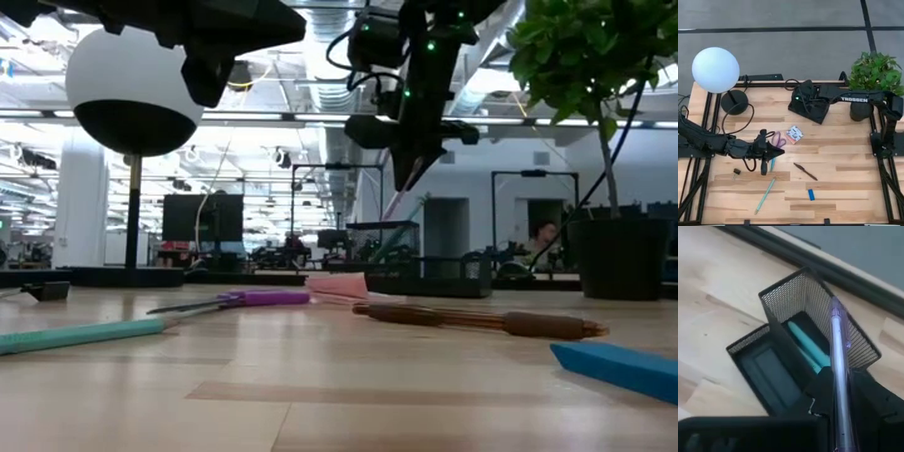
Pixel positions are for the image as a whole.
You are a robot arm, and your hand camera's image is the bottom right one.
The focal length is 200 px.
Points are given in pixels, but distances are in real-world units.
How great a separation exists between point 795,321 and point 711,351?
10.8 cm

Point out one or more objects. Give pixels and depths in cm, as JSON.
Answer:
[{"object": "teal pen", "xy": [806, 346], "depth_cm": 24.7}, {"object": "pink pen", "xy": [838, 345], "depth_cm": 11.3}]

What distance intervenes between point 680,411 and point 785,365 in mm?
123

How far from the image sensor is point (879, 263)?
112.2 cm

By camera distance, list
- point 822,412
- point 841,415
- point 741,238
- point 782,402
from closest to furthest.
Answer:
1. point 822,412
2. point 841,415
3. point 782,402
4. point 741,238

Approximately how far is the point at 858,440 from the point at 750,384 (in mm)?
184

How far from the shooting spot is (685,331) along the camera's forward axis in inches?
10.61

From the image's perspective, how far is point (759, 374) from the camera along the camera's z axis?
9.91 inches

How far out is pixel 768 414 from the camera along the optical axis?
239mm

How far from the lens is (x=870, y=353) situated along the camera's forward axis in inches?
6.54

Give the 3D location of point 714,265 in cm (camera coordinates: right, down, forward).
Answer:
(-10.3, -10.0, 29.7)

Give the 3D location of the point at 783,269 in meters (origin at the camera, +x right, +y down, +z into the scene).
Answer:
(-0.009, -0.099, 0.297)

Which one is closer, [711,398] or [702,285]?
[711,398]

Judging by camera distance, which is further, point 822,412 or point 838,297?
point 838,297

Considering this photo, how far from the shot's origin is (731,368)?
25.6cm

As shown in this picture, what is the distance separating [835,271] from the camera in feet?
0.917

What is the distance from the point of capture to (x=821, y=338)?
26.4 centimetres
